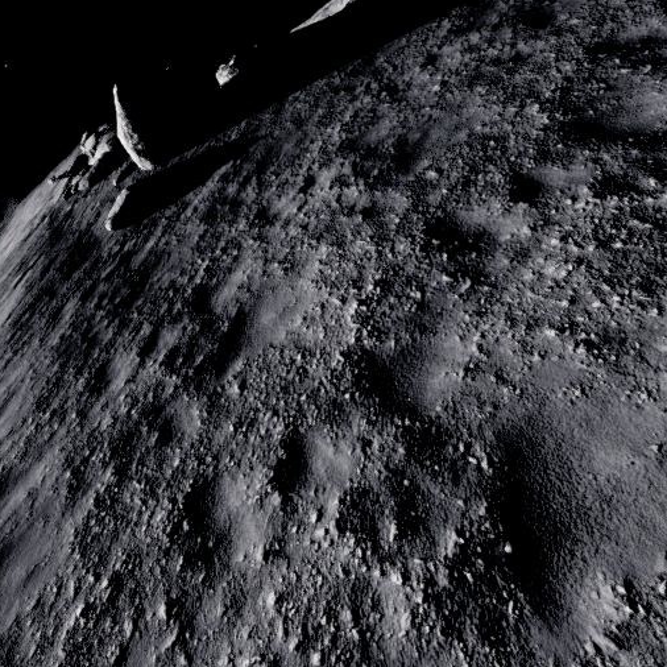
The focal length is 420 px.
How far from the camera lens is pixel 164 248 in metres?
9.42

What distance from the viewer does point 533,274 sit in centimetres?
417

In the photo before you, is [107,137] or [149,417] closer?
[149,417]

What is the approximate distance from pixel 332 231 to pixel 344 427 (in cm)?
351

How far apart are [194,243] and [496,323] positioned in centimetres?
687

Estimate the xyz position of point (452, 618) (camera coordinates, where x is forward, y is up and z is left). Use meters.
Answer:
(2.46, -1.69, -0.70)

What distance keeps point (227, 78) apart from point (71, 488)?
14289 mm

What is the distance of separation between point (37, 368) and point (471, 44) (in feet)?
35.8

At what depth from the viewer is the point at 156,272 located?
8838mm

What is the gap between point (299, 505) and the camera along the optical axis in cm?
347

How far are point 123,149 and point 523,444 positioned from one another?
17.5 m

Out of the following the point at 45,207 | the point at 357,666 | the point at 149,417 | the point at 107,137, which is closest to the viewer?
the point at 357,666

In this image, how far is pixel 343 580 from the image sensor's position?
9.46ft

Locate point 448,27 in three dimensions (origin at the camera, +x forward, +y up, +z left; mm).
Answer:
(10165, 6952, -2582)

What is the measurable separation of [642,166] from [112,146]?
16795 mm

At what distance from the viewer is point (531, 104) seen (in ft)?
21.1

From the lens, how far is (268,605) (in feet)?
9.79

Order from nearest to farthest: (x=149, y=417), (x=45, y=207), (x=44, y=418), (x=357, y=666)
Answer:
(x=357, y=666)
(x=149, y=417)
(x=44, y=418)
(x=45, y=207)

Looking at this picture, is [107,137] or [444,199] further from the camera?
[107,137]

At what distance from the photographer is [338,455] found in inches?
144

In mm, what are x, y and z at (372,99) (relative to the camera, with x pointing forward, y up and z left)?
(9481, 5041, -803)

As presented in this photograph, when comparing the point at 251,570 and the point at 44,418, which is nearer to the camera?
the point at 251,570

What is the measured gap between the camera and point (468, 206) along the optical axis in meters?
5.37
